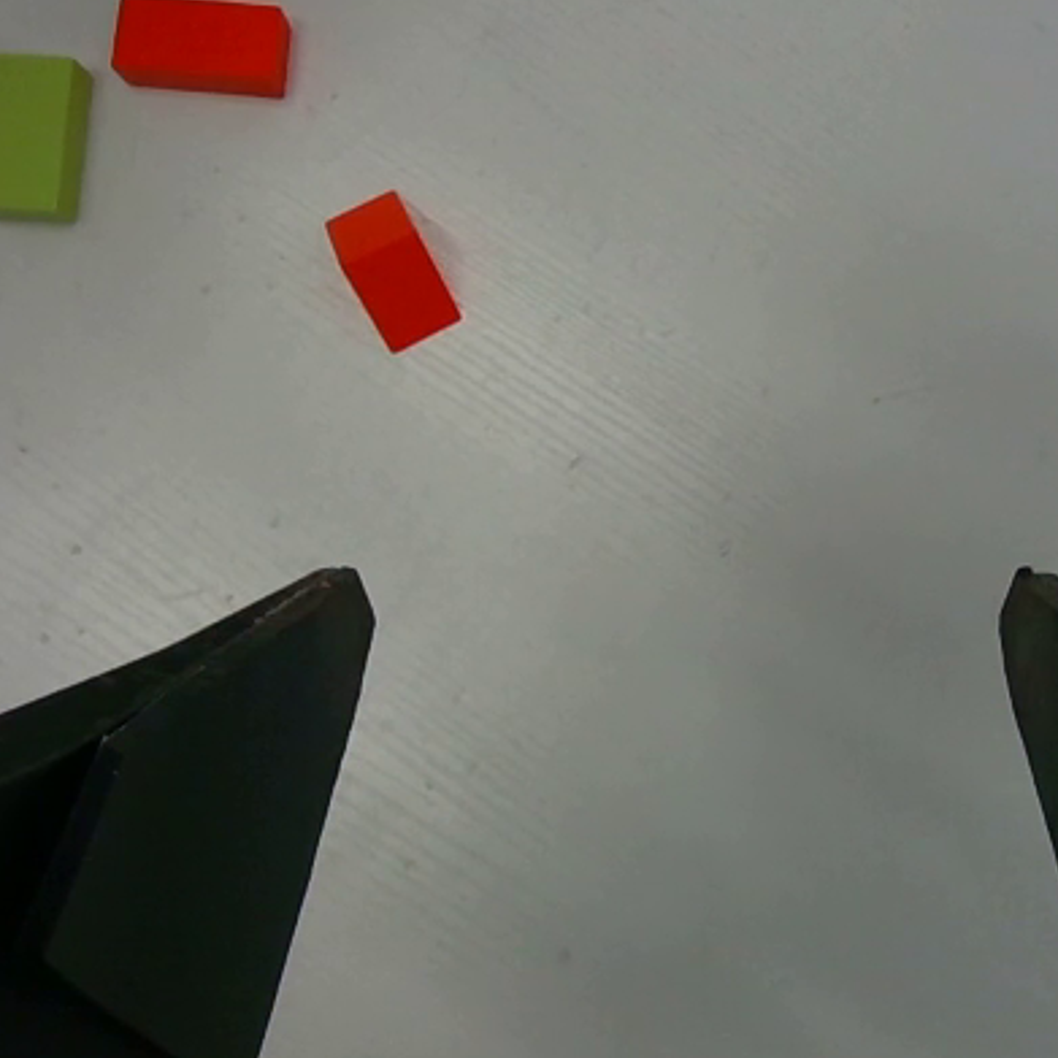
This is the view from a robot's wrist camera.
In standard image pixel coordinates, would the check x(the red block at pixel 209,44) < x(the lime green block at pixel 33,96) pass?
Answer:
No.
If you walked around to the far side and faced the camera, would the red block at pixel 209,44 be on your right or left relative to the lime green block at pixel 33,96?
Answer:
Left.
